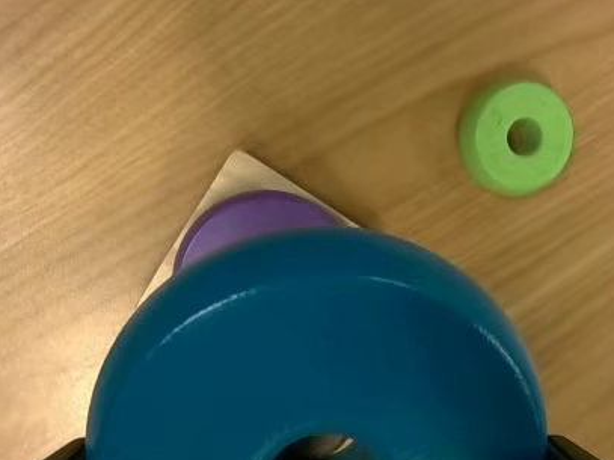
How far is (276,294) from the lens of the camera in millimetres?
71

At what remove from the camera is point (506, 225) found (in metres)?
0.295

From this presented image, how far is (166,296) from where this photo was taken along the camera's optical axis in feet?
0.251

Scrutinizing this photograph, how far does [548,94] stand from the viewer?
0.272 metres

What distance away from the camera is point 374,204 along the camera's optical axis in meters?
0.286

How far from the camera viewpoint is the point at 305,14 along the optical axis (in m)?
0.275

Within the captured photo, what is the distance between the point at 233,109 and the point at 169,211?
55 mm

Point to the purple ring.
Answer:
[257, 220]

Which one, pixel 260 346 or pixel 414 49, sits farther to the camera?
pixel 414 49

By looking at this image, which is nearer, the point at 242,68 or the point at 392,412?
the point at 392,412

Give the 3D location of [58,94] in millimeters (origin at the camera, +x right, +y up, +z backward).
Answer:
(-109, 59, -263)

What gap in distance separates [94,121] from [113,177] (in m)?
0.026

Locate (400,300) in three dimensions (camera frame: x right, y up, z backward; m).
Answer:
(0.012, -0.009, -0.073)

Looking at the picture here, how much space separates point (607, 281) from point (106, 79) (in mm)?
266

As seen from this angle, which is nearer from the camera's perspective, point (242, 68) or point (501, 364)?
point (501, 364)

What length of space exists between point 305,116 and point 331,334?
0.707 ft

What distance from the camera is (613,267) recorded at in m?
0.305

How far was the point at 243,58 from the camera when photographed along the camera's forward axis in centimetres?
27.3
